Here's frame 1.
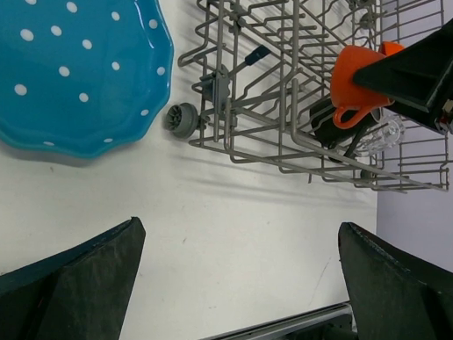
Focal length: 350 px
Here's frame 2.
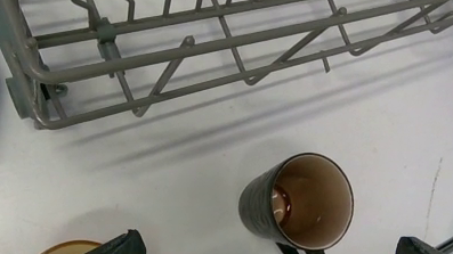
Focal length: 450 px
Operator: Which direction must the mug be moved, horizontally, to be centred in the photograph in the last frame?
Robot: Left
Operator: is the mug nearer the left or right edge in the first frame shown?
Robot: Right
